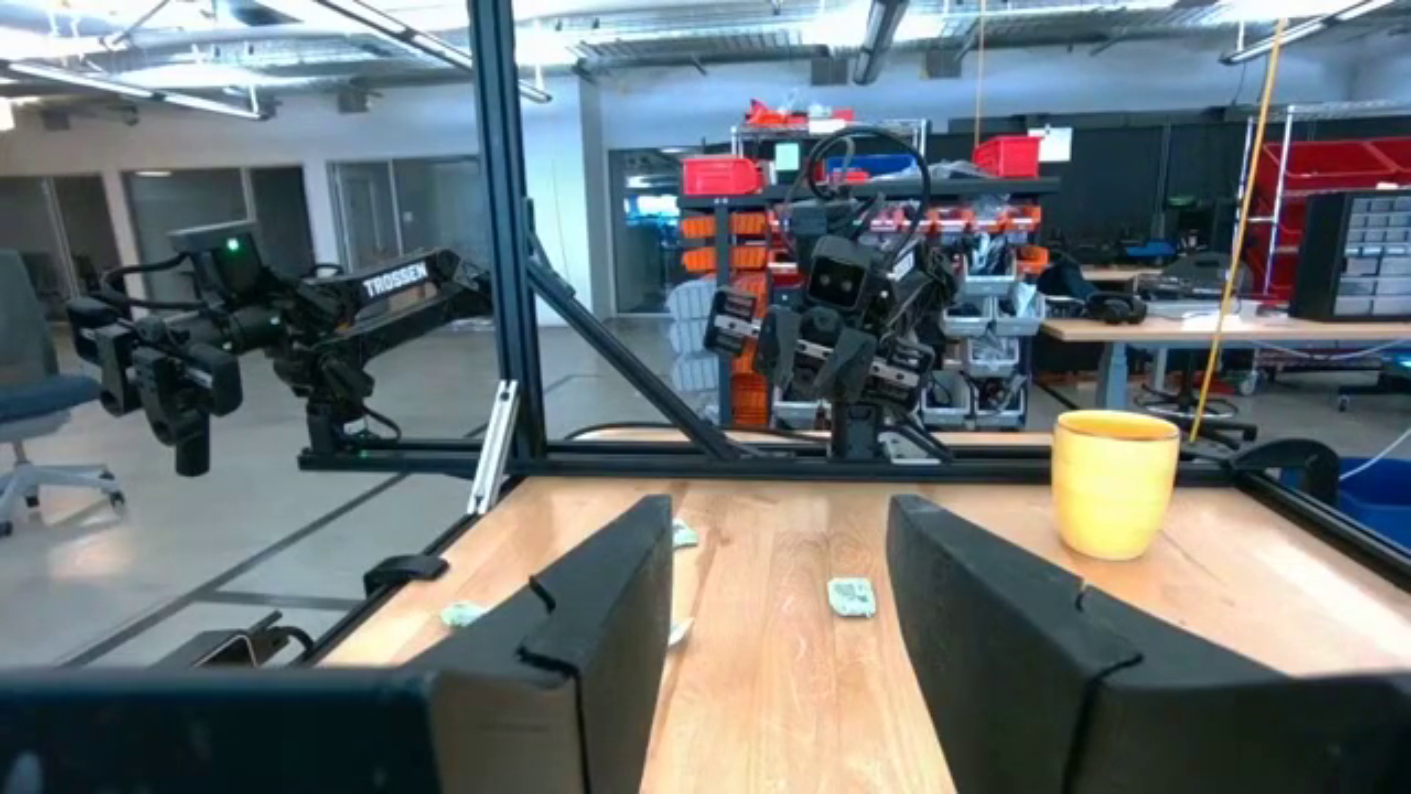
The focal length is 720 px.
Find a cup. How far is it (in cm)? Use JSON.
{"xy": [1114, 444], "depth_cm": 52.3}
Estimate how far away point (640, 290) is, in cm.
547.1
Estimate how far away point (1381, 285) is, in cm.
209.3
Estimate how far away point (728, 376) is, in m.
2.754
